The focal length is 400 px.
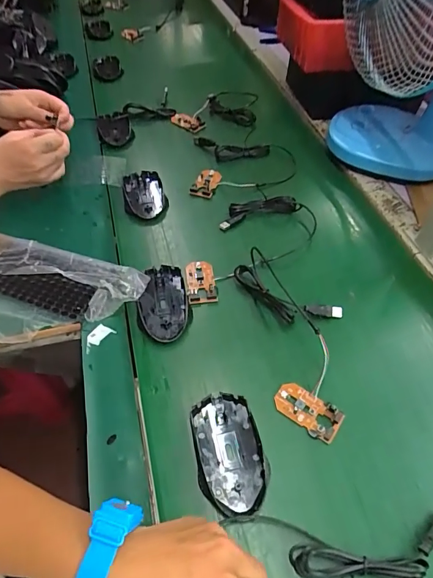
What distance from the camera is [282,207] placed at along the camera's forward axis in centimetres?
61.5

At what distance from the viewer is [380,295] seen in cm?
51.3

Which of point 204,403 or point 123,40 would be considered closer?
point 204,403

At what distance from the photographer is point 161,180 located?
0.662 metres

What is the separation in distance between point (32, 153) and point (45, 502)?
43.6 cm

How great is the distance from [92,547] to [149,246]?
392 millimetres

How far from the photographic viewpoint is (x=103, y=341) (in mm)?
461

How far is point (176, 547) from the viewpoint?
0.274m

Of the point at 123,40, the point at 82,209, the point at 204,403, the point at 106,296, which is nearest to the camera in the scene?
the point at 204,403

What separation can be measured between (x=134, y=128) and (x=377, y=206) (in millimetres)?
469

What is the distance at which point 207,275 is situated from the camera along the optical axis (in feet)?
1.731

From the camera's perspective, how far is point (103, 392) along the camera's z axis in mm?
425

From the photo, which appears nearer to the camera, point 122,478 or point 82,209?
point 122,478

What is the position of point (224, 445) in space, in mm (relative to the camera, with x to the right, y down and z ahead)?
(8, 154, 393)

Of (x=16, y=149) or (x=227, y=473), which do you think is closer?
(x=227, y=473)

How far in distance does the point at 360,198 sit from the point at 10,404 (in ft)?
3.287

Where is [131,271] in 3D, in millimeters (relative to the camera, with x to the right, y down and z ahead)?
(-107, -22, 507)

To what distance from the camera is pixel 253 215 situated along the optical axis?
61.2cm

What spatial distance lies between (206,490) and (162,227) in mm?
368

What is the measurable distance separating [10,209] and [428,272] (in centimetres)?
58.7

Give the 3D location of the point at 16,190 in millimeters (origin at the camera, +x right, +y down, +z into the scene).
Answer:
(-291, -143, 583)

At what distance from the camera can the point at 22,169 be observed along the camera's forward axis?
21.90 inches

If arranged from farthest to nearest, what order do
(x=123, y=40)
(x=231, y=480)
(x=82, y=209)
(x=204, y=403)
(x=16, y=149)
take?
(x=123, y=40), (x=82, y=209), (x=16, y=149), (x=204, y=403), (x=231, y=480)
